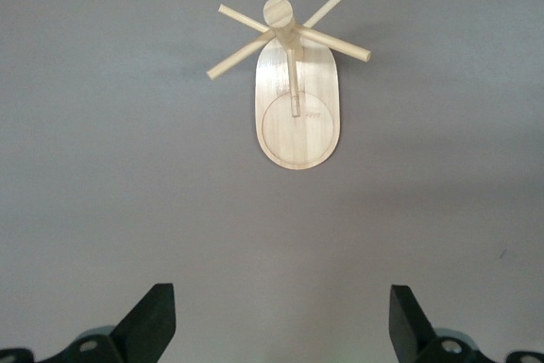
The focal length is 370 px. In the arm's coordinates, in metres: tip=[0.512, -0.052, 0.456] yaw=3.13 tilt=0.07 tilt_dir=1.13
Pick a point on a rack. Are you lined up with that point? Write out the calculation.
Rack: pixel (295, 108)
Spot straight below the gripper: (306, 165)
Error right in the picture ≈ -0.008 m
Error up in the picture ≈ 0.092 m
Picture right, in the arm's axes = (cos(yaw), sin(yaw)) = (cos(3.13), sin(3.13)) = (-1.000, 0.012)
Picture up, in the arm's axes = (-sin(yaw), cos(yaw)) = (-0.012, -1.000)
Move = error right × picture right + error up × picture up = -0.008 × (-1.000, 0.012) + 0.092 × (-0.012, -1.000) = (0.007, -0.092) m
New position = tip + move = (0.512, -0.052) + (0.007, -0.092) = (0.519, -0.144) m
Distance to move = √(0.007² + (-0.092)²) = 0.092 m
Lined up (within 0.02 m)? 0.092 ≥ 0.02, so no
